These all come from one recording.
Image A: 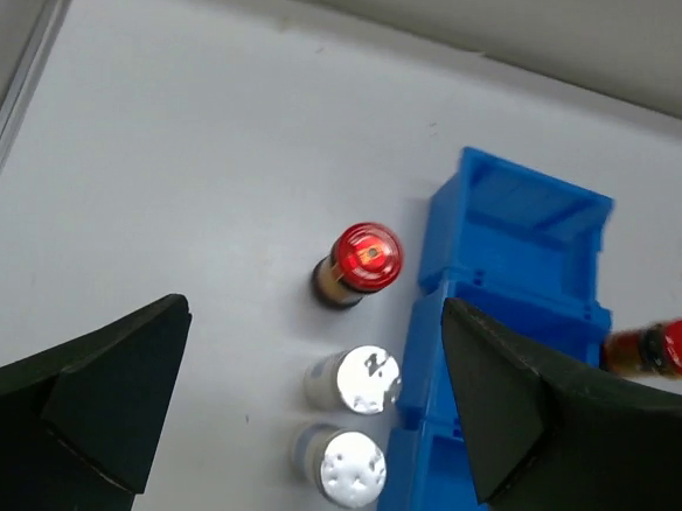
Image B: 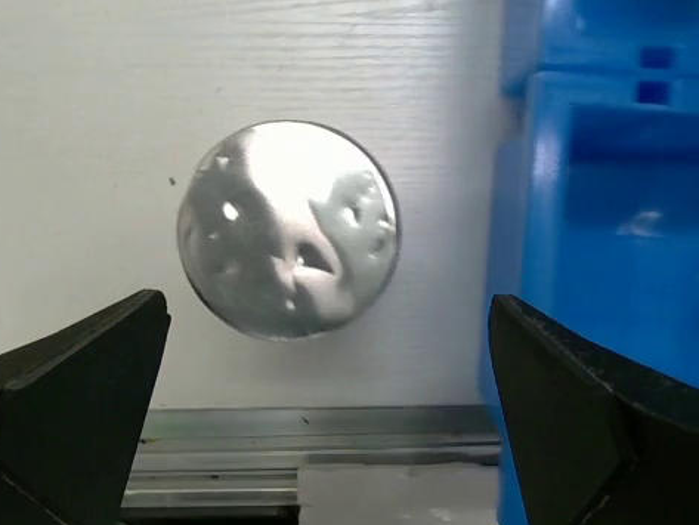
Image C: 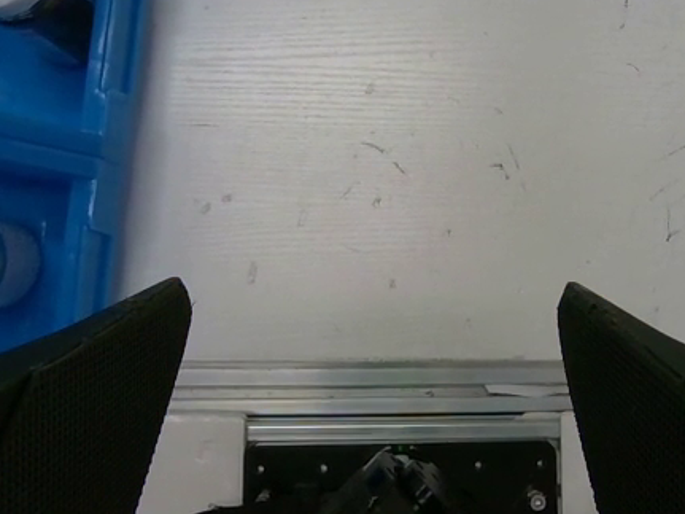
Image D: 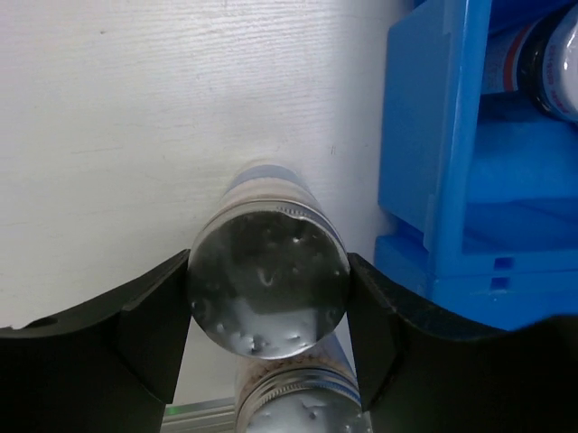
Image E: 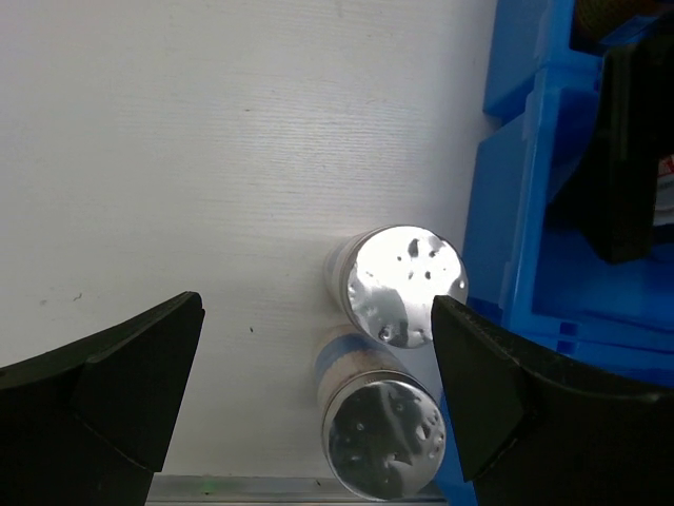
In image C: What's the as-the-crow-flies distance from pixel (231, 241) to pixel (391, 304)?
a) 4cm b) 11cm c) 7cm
b
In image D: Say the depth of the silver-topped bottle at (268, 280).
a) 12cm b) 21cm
a
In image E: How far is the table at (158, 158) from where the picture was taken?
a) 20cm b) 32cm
b
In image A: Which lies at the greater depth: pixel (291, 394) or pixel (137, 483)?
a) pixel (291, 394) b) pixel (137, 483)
a
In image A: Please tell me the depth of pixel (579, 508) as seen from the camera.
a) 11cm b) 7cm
b
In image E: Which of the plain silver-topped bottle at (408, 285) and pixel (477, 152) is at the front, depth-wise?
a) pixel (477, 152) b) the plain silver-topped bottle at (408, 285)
b
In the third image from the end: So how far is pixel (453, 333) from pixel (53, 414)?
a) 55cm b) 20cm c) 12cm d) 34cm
d
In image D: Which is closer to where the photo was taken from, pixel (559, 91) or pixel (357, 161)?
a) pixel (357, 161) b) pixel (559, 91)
b
